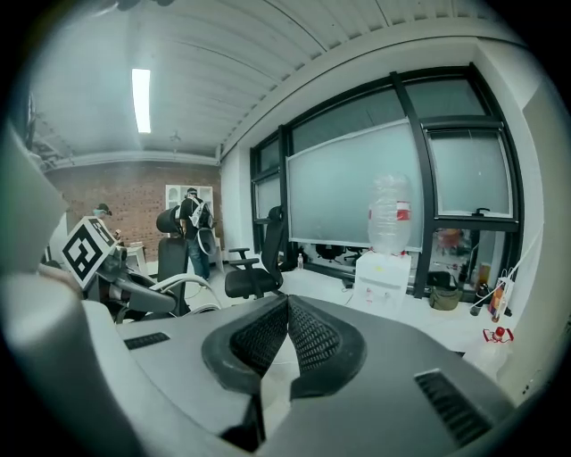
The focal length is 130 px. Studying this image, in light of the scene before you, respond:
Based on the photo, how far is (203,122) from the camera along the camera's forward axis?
5.870ft

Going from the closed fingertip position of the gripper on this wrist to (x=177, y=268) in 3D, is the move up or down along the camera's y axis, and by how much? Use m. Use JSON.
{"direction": "down", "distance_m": 0.166}

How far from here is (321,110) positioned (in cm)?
141.0

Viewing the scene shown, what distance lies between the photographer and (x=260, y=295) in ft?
3.615

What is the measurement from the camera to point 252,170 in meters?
2.570

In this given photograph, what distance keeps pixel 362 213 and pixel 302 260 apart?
38.52 inches

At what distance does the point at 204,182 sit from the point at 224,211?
2.870 feet

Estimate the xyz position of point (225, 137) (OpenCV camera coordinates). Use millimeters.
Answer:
(-1372, -1972, 2432)

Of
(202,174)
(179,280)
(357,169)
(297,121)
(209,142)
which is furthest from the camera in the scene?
(202,174)

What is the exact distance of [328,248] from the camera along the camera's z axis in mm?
1701

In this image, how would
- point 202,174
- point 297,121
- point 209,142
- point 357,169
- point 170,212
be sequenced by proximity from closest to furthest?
point 170,212 → point 357,169 → point 297,121 → point 209,142 → point 202,174

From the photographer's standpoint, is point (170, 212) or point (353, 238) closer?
point (170, 212)

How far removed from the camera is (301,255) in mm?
1816

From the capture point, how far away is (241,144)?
7.736 ft

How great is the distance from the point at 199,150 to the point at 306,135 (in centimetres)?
268.4

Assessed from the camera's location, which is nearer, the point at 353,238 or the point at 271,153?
the point at 353,238

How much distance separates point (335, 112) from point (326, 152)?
571 mm

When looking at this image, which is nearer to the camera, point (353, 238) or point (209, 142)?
point (353, 238)

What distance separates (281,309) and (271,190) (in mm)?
2303

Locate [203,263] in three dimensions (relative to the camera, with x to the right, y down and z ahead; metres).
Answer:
(-1.566, 0.639, 2.209)

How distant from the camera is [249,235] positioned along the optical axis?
2608mm

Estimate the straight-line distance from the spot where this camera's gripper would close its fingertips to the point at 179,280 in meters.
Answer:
0.201

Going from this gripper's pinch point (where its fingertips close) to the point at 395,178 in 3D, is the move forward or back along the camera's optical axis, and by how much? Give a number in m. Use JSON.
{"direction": "forward", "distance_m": 0.452}

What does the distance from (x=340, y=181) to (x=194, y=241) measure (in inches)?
93.68

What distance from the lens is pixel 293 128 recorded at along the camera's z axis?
1838 mm

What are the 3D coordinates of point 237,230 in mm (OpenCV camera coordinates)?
(-1024, 32, 2606)

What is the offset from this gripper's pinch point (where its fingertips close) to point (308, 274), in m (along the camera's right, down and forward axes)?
(0.254, 0.524, 1.549)
